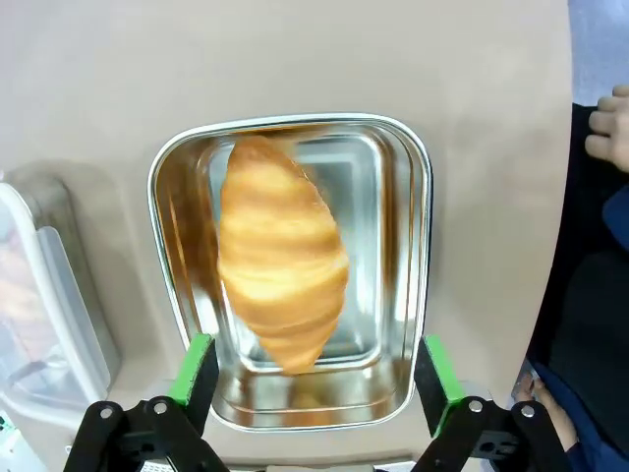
1. How far into the scene is the golden croissant at 282,267, counting from the camera? (Unit: cm)
16.8
2. What's the z-distance of the open steel container at 403,196 from the camera? (Unit: cm)
17.8
3. Judging from the image, how far is pixel 416,46 from the golden croissant at 282,267? (Unit: cm)
14.2
